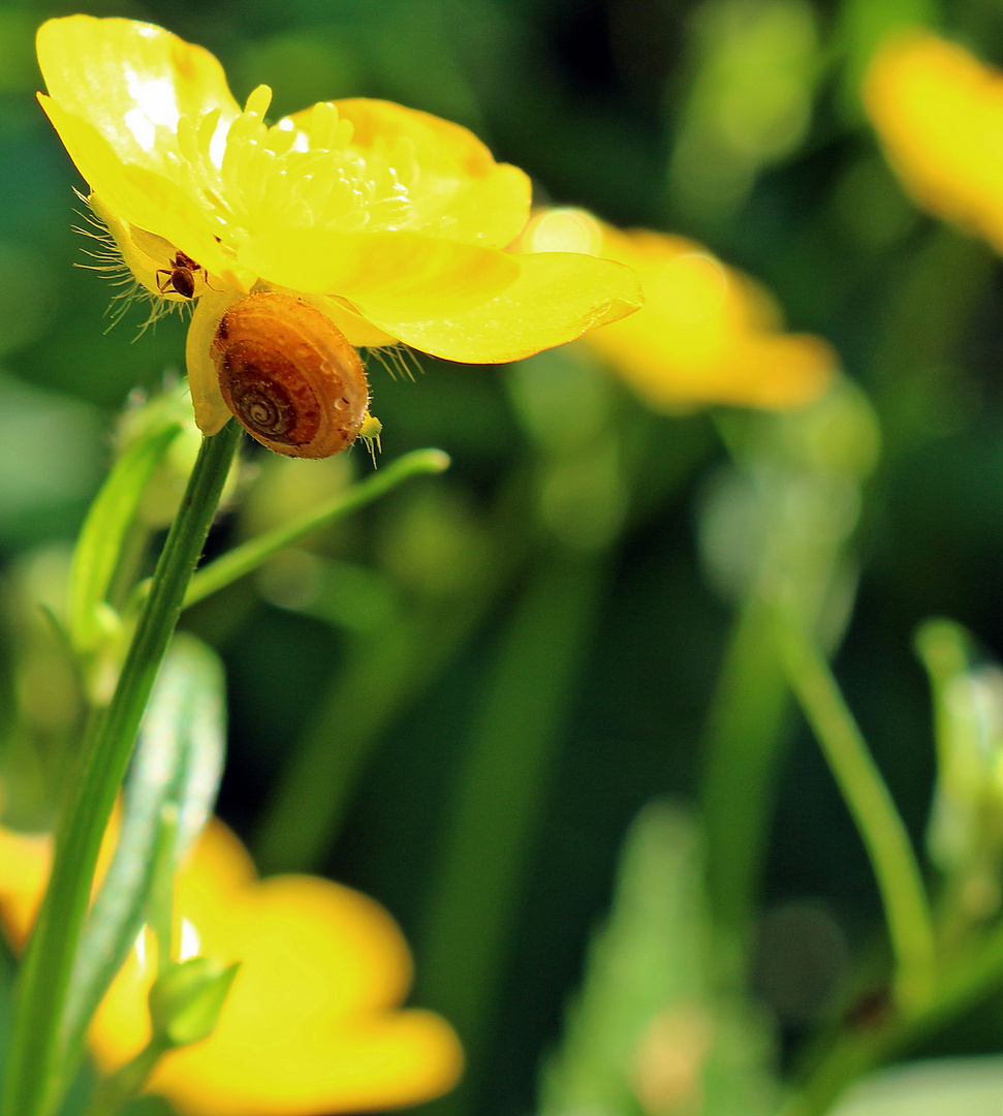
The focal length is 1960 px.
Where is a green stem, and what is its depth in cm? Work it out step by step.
Location: (867, 811)
Opposite edges: (780, 608), (931, 995)
Apparent size = √((931 - 780)² + (995 - 608)²) = 415 px
Real size ≈ 2.5 cm
Distance = focal length × real size / apparent size = 1960 × 2.5 / 415 = 11.8 cm
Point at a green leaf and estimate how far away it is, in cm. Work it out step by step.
Location: (154, 817)
Opposite edges: (70, 1061), (211, 650)
Apparent size = √((211 - 70)² + (1061 - 650)²) = 435 px
Real size ≈ 2.1 cm
Distance = focal length × real size / apparent size = 1960 × 2.1 / 435 = 9.5 cm
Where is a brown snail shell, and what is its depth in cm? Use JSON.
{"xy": [289, 375], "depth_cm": 7.0}
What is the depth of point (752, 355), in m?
0.174
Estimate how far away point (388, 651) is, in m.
0.162
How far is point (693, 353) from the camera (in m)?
0.170
